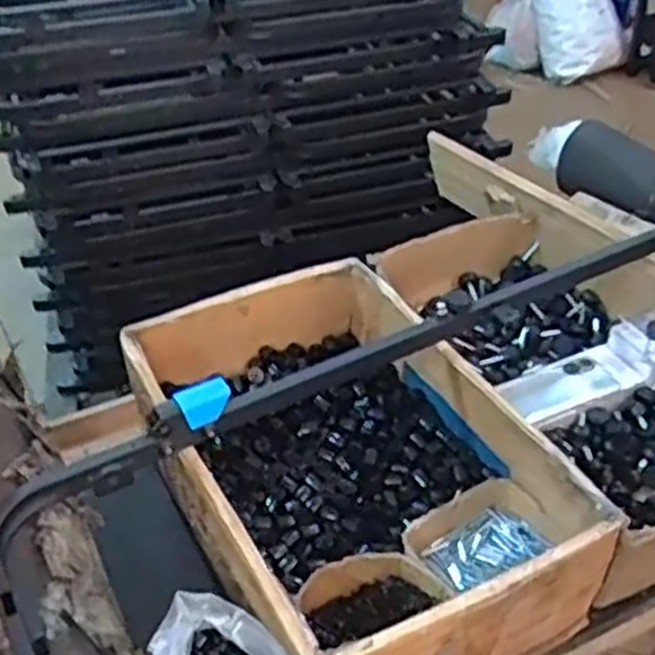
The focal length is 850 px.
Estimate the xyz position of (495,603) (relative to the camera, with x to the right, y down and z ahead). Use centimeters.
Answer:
(15.1, 24.9, 75.8)

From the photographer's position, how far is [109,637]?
28.60 inches

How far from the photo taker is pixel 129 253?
1.848 meters

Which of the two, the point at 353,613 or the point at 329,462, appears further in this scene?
the point at 329,462

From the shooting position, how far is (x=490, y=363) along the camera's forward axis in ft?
4.007

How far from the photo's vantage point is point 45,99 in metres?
1.665

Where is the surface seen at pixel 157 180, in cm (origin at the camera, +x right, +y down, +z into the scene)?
(-35.8, -30.7, 178.2)

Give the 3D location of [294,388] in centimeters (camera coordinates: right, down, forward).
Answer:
(-4.1, 7.5, 104.1)

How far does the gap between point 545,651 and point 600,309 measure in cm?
54.8

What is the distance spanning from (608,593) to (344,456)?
13.36 inches

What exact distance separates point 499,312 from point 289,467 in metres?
0.320

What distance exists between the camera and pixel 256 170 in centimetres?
183.0

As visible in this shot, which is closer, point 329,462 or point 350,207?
point 329,462

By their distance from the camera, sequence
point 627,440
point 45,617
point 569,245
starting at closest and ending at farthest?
point 45,617
point 627,440
point 569,245

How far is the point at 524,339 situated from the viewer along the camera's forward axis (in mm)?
1262

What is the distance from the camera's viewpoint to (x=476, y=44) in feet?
6.452

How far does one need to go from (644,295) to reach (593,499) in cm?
48.0

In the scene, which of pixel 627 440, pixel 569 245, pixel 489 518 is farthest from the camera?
pixel 569 245

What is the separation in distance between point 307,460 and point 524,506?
10.64 inches

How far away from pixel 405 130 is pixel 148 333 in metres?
0.911

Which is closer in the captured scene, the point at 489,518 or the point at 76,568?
the point at 76,568

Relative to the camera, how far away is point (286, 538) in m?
0.958

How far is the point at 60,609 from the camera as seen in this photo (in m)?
0.722
